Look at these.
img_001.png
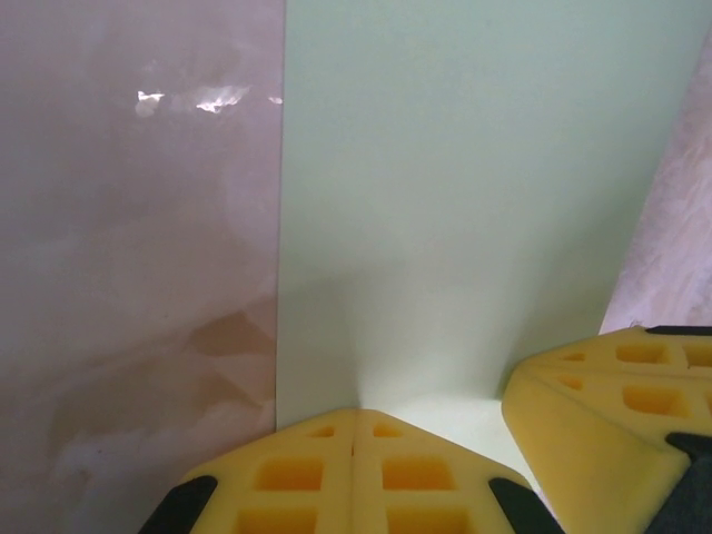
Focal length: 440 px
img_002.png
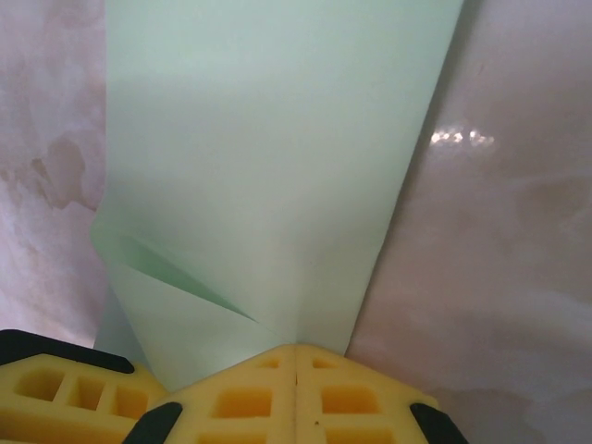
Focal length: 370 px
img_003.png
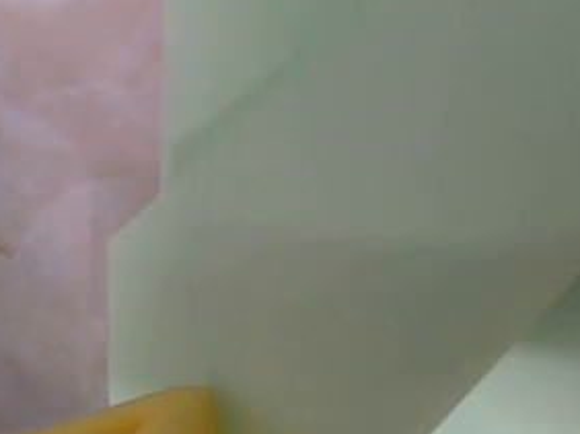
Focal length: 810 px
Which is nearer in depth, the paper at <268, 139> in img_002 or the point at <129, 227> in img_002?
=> the paper at <268, 139> in img_002
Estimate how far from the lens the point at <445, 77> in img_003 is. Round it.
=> around 8 cm
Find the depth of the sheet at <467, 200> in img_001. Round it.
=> around 9 cm
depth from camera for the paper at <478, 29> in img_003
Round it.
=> around 8 cm
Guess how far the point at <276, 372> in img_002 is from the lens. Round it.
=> around 7 cm
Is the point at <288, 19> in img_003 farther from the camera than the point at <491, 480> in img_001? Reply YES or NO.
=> YES
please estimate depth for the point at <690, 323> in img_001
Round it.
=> around 24 cm
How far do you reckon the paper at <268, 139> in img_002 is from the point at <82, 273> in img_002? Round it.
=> around 11 cm
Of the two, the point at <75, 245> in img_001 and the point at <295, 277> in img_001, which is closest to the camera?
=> the point at <75, 245> in img_001
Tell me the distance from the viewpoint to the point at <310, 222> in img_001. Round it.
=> around 7 cm
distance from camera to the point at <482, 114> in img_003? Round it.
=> around 8 cm
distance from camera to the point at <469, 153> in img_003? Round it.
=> around 8 cm
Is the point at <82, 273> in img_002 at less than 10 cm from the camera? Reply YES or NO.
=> NO
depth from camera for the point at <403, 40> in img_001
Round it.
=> around 7 cm
